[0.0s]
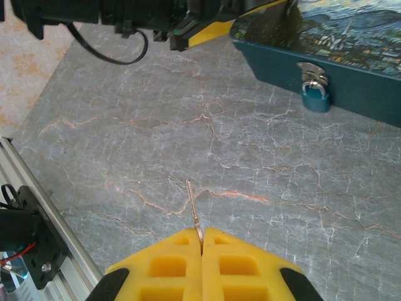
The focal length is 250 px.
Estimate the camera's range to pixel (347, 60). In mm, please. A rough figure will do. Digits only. 170
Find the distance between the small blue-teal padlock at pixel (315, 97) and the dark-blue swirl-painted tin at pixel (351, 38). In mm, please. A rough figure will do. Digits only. 55
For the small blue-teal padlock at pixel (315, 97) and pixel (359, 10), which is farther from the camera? small blue-teal padlock at pixel (315, 97)
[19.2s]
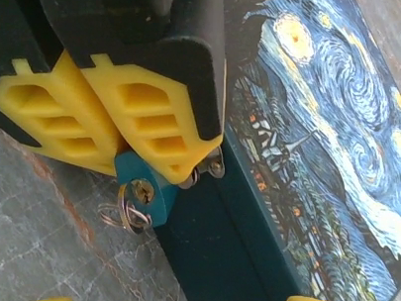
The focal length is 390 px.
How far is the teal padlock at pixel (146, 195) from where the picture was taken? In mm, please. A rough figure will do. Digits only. 115
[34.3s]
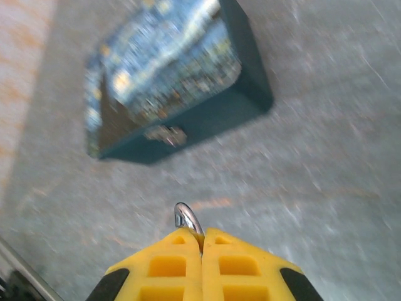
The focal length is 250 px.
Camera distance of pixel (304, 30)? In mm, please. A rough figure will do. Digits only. 212
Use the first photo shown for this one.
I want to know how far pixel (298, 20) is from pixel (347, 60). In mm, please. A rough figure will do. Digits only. 56
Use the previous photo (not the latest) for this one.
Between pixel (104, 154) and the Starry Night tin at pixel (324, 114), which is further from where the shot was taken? Starry Night tin at pixel (324, 114)
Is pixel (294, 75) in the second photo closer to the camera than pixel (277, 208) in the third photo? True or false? True.
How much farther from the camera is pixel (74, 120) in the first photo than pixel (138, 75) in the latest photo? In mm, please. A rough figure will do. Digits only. 242
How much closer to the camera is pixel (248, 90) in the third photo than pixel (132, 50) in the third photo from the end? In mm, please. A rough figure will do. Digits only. 257
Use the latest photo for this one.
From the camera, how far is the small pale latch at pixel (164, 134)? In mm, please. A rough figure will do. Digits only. 206
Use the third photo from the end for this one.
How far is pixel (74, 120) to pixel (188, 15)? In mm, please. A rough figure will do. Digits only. 366
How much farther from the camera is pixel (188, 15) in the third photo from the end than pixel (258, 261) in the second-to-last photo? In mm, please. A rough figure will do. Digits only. 42
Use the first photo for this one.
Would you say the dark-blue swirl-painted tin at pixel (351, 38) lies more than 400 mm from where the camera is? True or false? False.
